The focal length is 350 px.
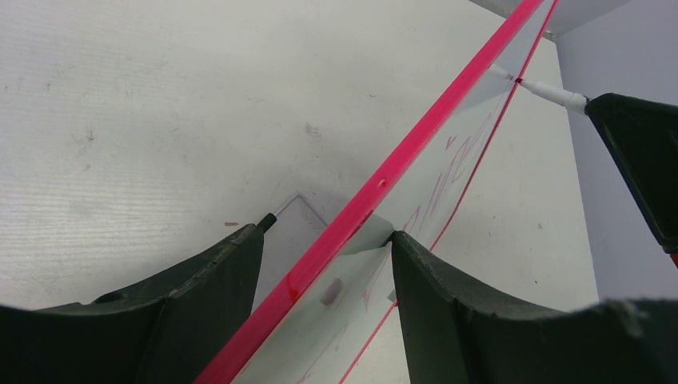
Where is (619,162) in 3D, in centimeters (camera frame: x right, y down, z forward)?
(14.9, -1.8, 18.0)

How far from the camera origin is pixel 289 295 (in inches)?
3.36

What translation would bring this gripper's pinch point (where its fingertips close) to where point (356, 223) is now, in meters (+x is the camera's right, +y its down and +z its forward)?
(0.010, -0.010, -0.056)

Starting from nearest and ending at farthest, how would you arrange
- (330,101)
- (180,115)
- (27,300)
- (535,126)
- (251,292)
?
1. (251,292)
2. (27,300)
3. (180,115)
4. (330,101)
5. (535,126)

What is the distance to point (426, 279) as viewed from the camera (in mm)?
89

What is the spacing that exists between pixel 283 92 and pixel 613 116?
274 mm

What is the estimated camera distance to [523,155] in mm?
596

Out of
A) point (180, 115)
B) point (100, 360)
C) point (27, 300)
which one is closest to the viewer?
point (100, 360)

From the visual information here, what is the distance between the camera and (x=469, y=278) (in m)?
0.091

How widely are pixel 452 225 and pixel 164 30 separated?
0.395 metres

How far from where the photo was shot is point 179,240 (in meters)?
0.281

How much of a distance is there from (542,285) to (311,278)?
1.996ft

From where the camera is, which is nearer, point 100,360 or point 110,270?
point 100,360

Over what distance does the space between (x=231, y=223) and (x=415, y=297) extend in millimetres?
239

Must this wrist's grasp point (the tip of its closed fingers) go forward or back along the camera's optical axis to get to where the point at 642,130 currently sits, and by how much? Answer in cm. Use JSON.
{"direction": "forward", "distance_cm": 2.4}

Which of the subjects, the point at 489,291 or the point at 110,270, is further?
the point at 110,270

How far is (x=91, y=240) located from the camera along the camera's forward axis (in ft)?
0.819

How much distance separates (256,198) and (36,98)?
0.175 metres

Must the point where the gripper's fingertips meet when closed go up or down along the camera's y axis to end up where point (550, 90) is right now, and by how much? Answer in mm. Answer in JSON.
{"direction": "up", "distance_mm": 80}

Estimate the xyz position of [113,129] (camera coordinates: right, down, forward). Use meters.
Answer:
(-0.175, -0.053, 0.268)

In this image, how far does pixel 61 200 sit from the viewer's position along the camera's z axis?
9.60 inches

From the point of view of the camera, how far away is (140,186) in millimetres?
272

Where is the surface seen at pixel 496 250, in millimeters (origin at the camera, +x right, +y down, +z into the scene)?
(239, 80, 514)

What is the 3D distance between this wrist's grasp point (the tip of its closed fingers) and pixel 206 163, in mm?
193

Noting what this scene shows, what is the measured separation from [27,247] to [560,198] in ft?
2.482

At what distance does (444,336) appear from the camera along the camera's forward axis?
0.070 metres
